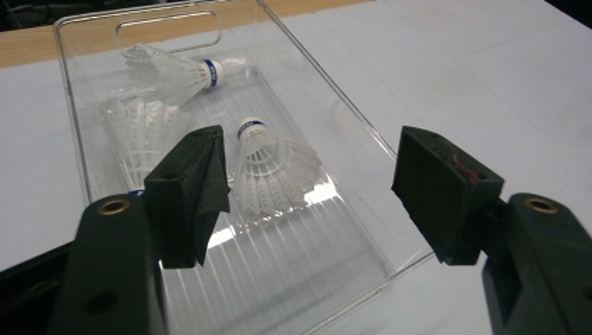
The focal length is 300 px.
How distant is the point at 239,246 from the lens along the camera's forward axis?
0.21m

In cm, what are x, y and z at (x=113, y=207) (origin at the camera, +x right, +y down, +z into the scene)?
(-4.4, 1.0, 7.3)

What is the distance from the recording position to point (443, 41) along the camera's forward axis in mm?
406

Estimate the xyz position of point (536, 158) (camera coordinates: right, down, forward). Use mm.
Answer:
(240, -9, 300)

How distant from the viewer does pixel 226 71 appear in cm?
31.7

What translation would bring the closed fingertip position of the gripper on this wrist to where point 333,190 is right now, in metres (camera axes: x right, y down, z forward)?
(0.025, 0.023, 0.141)

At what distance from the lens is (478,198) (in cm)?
7.6

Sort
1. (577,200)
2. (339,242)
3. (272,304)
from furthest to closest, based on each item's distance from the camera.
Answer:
(577,200)
(339,242)
(272,304)

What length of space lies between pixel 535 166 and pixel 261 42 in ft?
0.97

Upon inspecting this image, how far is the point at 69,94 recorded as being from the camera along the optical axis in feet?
0.58

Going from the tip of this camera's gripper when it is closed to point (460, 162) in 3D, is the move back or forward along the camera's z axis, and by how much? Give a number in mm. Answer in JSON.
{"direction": "back", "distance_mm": 24}

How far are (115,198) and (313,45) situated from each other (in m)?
0.33

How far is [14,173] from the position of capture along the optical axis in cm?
22.5

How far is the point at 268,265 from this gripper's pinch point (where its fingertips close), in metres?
0.12

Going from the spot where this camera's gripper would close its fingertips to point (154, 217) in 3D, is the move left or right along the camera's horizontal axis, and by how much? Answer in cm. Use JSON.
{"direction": "left", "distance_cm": 4.0}

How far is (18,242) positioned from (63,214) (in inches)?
1.11

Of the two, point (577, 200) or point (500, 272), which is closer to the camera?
point (500, 272)

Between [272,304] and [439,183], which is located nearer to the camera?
[439,183]

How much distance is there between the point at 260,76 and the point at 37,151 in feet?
0.67

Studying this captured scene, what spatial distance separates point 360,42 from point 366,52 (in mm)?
20

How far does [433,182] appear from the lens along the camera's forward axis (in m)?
0.09

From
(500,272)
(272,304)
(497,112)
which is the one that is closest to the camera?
(500,272)

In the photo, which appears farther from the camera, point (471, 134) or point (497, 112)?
point (497, 112)

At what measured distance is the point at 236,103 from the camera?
11.52 inches

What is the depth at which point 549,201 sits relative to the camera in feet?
0.24

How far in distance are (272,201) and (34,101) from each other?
0.23 metres

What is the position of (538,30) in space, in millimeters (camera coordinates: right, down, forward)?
(363, -207, 452)
